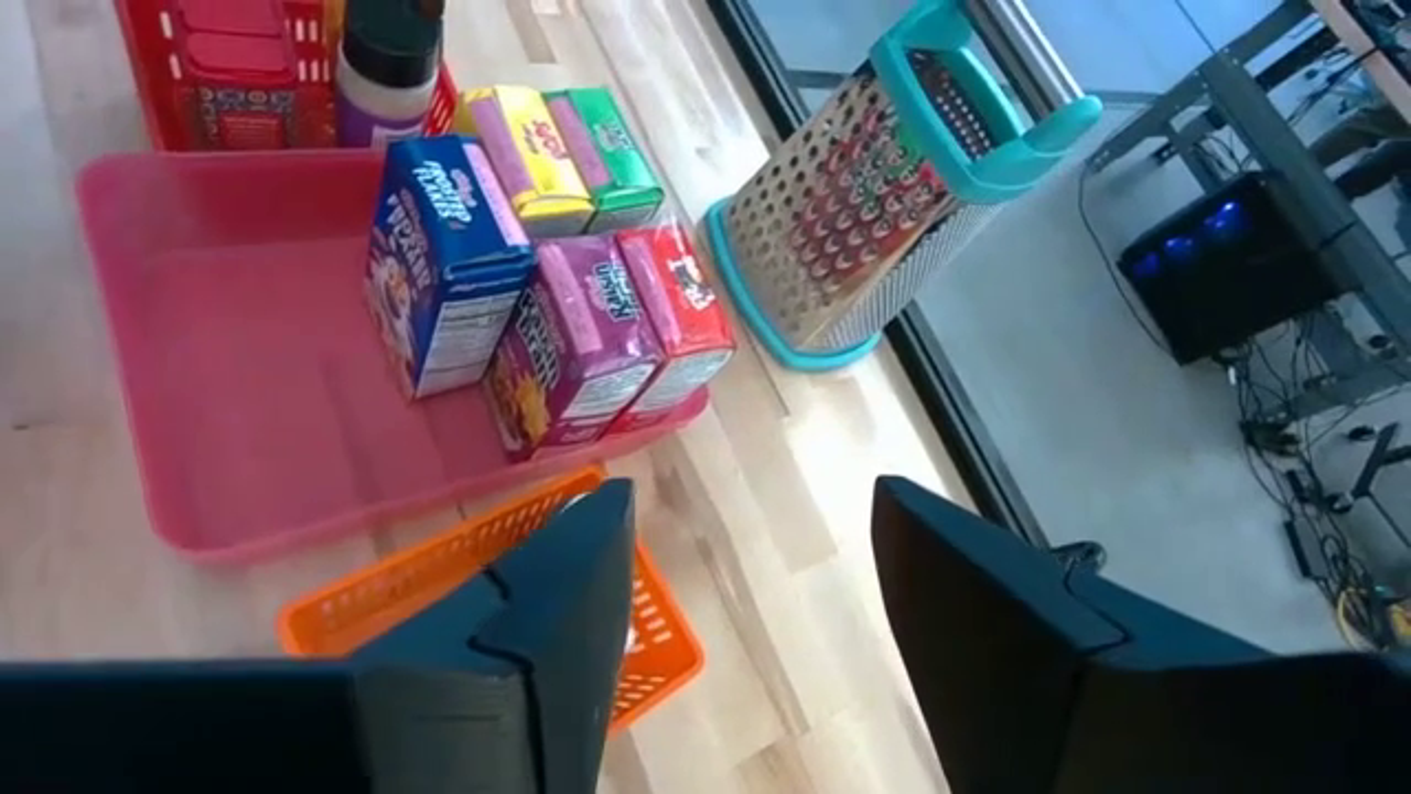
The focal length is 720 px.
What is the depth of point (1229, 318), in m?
2.33
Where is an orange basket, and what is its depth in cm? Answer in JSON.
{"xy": [345, 614], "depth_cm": 31.5}
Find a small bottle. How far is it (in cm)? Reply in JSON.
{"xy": [389, 51], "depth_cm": 34.3}
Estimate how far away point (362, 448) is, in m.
0.37
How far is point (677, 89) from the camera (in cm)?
59.9
